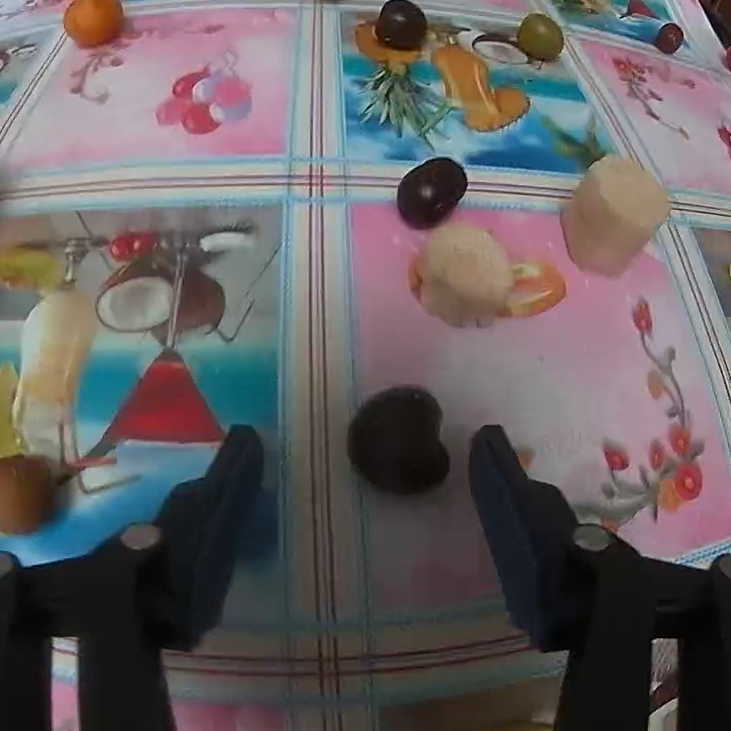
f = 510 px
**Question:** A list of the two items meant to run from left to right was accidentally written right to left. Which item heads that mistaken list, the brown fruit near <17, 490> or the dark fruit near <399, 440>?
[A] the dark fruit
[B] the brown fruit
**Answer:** A

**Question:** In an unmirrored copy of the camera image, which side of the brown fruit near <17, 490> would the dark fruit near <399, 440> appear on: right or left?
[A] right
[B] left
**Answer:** A

